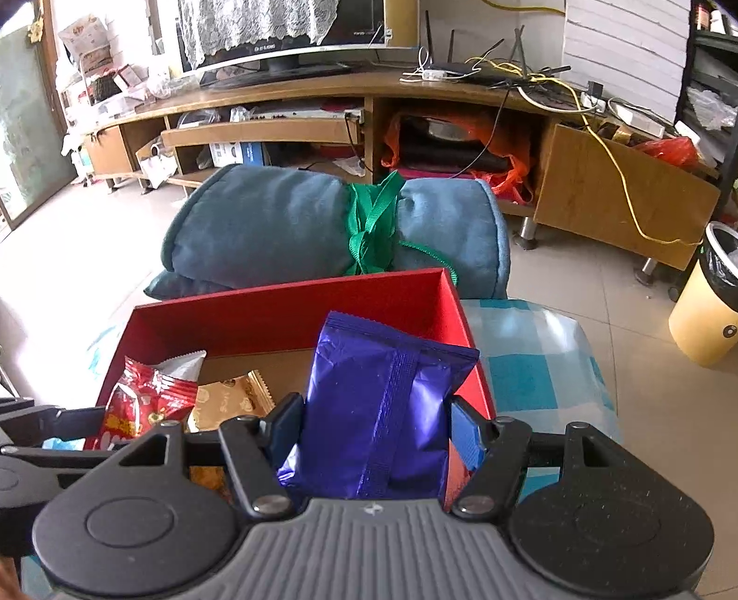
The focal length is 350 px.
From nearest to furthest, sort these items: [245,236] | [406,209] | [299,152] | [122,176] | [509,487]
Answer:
[509,487] → [245,236] → [406,209] → [299,152] → [122,176]

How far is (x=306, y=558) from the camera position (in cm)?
4.0

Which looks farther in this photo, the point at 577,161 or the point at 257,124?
the point at 257,124

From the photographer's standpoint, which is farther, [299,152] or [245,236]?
[299,152]

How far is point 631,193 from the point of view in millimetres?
548

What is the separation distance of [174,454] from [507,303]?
0.319 metres

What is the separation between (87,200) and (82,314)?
114.7cm

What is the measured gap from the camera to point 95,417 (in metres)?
0.155

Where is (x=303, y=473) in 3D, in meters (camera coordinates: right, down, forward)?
(-0.025, 0.064, 0.117)

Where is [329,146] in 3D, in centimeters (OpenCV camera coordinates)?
(-11.7, -45.3, 95.2)

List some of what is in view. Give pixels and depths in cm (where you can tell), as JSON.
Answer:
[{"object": "purple foil packet", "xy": [383, 407], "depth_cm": 12.7}, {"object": "gold packet", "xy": [229, 400], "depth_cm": 23.1}, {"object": "yellow bin", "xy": [711, 303]}, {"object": "wooden TV stand", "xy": [322, 112], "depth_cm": 72.2}]

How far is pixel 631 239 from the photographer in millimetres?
612

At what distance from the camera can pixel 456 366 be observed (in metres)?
0.136

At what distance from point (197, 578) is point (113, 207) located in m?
1.761

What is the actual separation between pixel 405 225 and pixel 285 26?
0.859 metres

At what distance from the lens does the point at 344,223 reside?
13.84 inches

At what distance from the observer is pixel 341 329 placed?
14.1 centimetres

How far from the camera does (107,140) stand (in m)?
1.092
